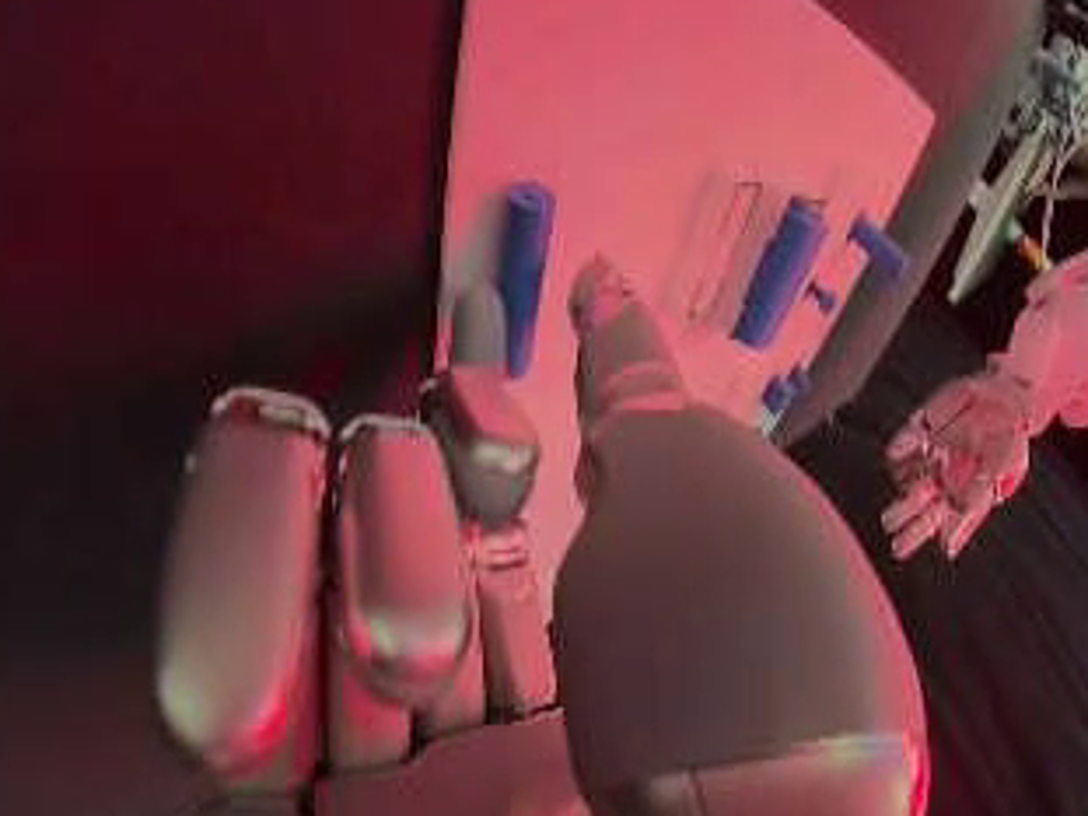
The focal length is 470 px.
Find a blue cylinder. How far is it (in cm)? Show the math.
Pixel: (792, 253)
Edges: (745, 344), (814, 206)
Size in the image = √((814 − 745)² + (344 − 206)²) = 154 px
Real size ≈ 6.4 cm
Depth = focal length × real size ÷ size in the image = 470 × 6.4 ÷ 154 = 19.5 cm
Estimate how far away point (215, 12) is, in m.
0.063
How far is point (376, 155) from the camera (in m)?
0.103
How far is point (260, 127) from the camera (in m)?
0.083
